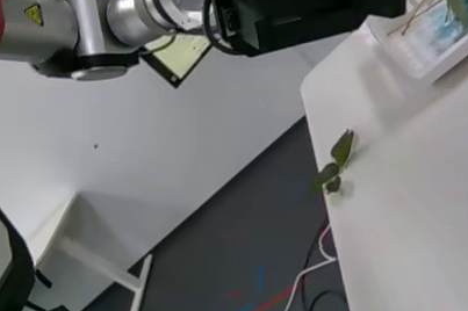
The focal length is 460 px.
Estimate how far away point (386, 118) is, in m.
0.74
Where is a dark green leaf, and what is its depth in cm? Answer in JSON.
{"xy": [342, 151], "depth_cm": 74.2}
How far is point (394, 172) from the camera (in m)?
0.64
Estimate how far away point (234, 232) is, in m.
2.57
